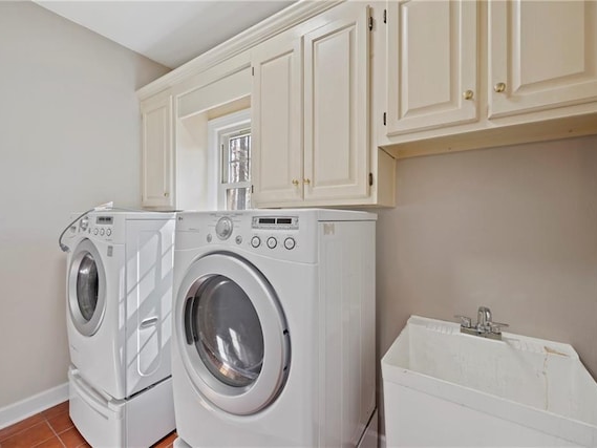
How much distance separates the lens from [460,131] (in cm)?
107

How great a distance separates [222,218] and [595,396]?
4.51 ft

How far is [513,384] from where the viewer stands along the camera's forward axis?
1.15 metres

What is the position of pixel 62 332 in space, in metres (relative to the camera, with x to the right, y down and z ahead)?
(-1.67, 0.76, 1.98)

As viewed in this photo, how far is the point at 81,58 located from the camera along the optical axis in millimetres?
2059

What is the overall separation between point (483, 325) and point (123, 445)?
1.81m

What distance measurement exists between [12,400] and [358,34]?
2.89 m

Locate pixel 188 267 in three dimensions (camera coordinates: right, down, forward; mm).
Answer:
(-462, 180, 1183)

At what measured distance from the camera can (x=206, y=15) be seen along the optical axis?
1872 mm

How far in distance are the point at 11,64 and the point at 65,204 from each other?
91 centimetres

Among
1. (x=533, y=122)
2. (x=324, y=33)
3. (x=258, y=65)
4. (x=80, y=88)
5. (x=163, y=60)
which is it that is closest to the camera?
(x=533, y=122)

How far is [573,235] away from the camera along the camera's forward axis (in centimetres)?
116

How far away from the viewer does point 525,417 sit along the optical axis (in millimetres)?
788

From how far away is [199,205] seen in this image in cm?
240

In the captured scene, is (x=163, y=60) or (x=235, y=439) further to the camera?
(x=163, y=60)

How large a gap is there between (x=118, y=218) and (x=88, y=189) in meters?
0.99

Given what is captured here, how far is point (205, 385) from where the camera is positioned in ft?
3.68

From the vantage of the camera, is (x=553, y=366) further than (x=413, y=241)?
No

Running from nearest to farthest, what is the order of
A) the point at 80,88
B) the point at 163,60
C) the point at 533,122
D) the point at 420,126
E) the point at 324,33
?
1. the point at 533,122
2. the point at 420,126
3. the point at 324,33
4. the point at 80,88
5. the point at 163,60

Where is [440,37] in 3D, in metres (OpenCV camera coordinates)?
(0.53, -0.70, 1.08)

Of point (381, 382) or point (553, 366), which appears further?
point (381, 382)

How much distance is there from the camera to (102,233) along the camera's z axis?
1472mm

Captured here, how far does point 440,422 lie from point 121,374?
1.43 metres
